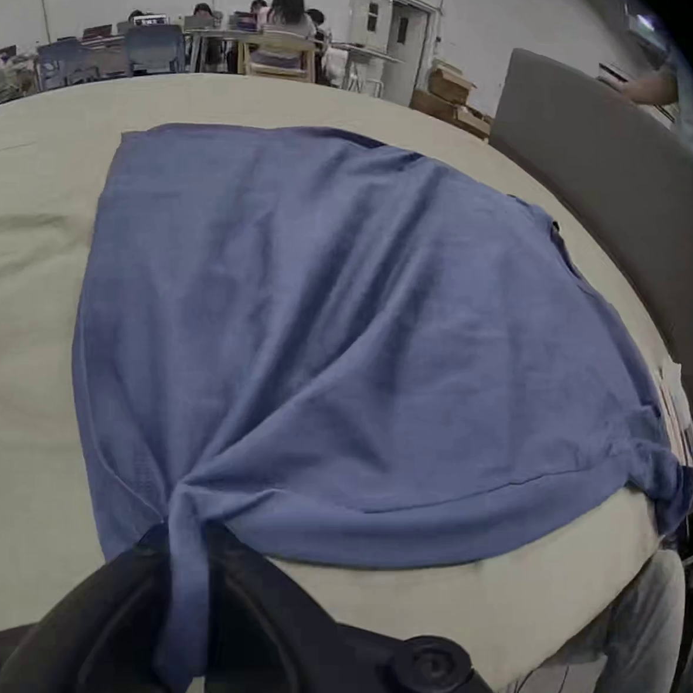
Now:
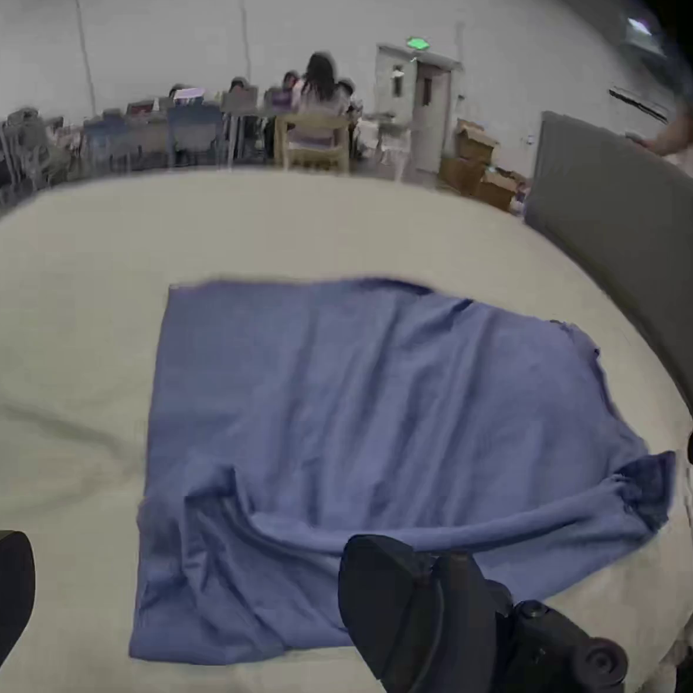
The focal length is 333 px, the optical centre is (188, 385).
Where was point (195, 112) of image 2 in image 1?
[155, 32]
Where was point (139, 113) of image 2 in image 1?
[96, 37]
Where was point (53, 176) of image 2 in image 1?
[3, 100]
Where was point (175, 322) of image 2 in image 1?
[126, 153]
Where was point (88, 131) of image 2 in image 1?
[41, 56]
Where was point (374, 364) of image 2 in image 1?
[321, 175]
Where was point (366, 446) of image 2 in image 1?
[316, 217]
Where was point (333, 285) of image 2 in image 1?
[283, 134]
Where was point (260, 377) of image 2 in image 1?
[207, 178]
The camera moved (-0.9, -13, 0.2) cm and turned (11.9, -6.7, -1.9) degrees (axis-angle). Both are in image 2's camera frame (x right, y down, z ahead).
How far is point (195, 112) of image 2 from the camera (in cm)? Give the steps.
Match in image 1: (155, 32)
Lens distortion: too large to triangulate
Depth ≈ 209.0 cm
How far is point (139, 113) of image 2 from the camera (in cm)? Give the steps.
Match in image 1: (96, 37)
Lens distortion: too large to triangulate
Depth ≈ 285.5 cm
